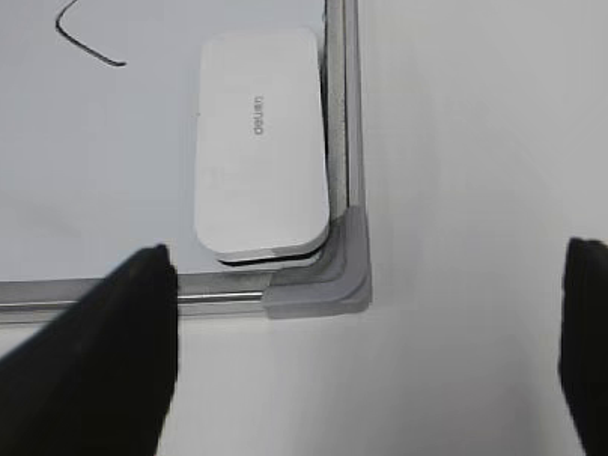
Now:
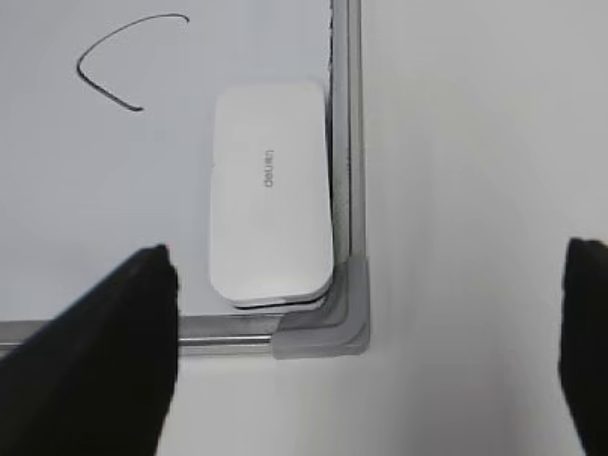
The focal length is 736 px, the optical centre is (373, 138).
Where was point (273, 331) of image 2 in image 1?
[264, 288]
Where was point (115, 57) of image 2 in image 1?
[95, 13]
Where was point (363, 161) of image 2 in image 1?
[360, 113]
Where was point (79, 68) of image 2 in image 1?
[58, 24]
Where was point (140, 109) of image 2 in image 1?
[122, 63]
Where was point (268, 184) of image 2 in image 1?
[258, 132]
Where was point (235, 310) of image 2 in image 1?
[224, 267]
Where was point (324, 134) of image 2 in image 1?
[318, 85]
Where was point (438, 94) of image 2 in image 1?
[440, 44]
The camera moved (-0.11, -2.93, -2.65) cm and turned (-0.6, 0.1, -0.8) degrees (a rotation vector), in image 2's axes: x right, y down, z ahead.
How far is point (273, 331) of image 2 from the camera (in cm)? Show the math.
Match in image 1: (264, 288)
Lens distortion: small
With the camera's turn undone = (264, 288) rotated by (0.6, -0.1, 0.8) degrees = (261, 278)
Parallax in y = 278 - 331 = -53 px
Pixels from centre = 278 - 138 = 140 px
Depth = (focal length * move down - pixels from centre * move ahead) / parallax = (736 * (-2.93) - 140 * (-2.65)) / (-53) = (-2156.48 - (-371)) / (-53) = -1785.48 / (-53) = 33.7 cm
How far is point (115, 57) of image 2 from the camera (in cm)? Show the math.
Match in image 1: (95, 13)
Lens distortion: small
With the camera's turn undone = (95, 13) rotated by (0.6, -0.1, 0.8) degrees = (95, 1)
Parallax in y = 1 - 57 = -56 px
Pixels from centre = 1 - 138 = -137 px
Depth = (focal length * move down - pixels from centre * move ahead) / parallax = (736 * (-2.93) - (-137) * (-2.65)) / (-56) = (-2156.48 - 363.05) / (-56) = -2519.53 / (-56) = 45.0 cm
